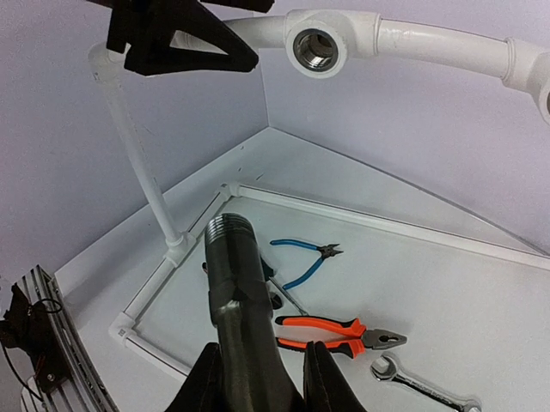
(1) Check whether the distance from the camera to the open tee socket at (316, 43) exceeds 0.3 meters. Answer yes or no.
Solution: No
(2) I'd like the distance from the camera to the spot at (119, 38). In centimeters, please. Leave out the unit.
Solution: 15.3
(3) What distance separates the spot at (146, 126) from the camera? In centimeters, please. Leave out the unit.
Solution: 60.1
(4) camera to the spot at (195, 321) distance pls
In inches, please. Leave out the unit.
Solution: 17.5
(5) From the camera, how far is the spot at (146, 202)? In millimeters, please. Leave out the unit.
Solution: 685
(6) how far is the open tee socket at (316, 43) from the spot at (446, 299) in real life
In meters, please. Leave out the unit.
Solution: 0.439
